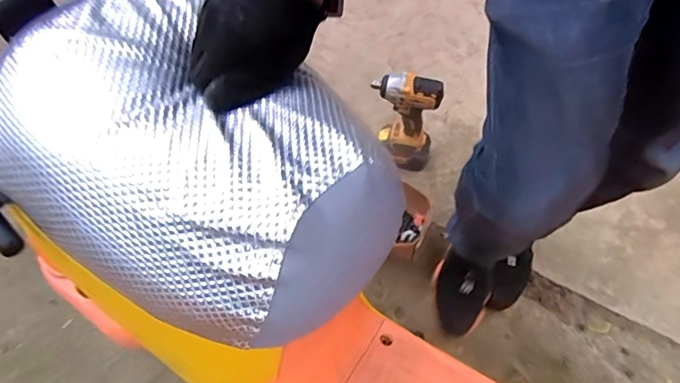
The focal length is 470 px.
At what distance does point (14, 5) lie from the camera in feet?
1.454

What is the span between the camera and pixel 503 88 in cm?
44.4

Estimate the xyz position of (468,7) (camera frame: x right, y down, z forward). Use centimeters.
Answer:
(38.3, -54.8, 143.9)

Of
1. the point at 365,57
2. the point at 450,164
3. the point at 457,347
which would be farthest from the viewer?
the point at 365,57

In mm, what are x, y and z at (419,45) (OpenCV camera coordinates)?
(224, -404, 1339)

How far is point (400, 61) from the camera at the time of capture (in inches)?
52.50

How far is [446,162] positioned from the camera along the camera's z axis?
1.193 m

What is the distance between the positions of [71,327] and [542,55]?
1018 mm

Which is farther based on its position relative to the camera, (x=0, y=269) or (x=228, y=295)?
(x=0, y=269)

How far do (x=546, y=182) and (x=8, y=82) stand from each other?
0.455m

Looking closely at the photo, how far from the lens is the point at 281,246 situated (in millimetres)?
329

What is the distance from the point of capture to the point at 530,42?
0.395 m

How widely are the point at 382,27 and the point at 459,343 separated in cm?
97.4

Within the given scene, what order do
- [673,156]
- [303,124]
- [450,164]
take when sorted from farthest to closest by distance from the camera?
1. [450,164]
2. [673,156]
3. [303,124]

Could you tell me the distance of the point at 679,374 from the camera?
0.944m

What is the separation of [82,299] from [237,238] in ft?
1.787

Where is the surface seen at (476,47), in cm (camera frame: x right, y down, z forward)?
(38.6, -40.6, 135.3)

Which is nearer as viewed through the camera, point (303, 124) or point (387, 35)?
point (303, 124)

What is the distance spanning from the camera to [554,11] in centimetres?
37.8

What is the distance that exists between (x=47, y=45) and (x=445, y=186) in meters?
0.924

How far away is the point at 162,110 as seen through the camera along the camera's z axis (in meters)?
0.362

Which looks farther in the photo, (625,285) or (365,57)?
(365,57)

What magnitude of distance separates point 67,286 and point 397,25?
1.140 meters
